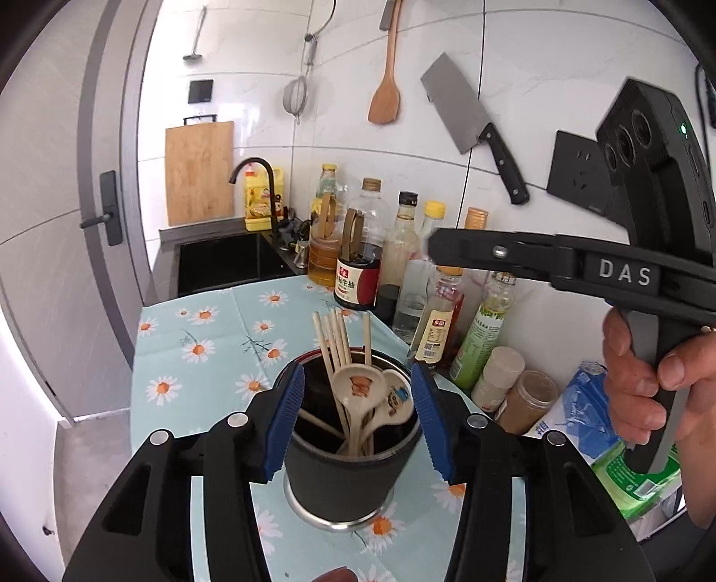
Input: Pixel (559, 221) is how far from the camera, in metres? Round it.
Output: 0.28
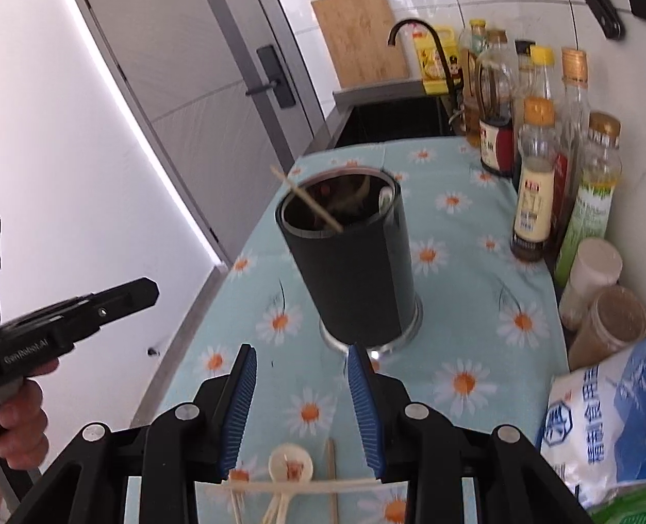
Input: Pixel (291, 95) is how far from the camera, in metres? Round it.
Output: 1.14
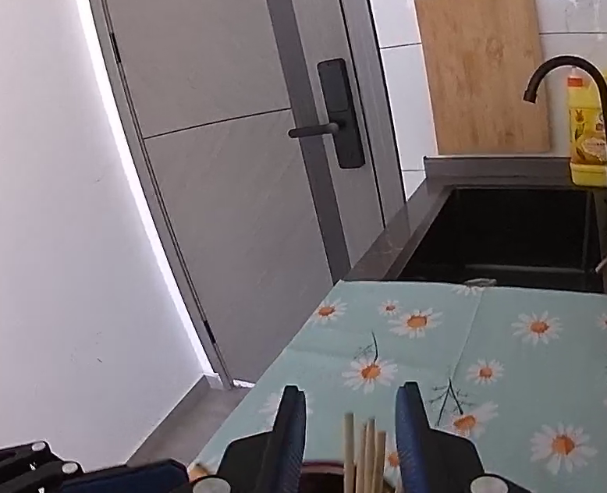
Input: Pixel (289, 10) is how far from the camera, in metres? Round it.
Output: 1.10
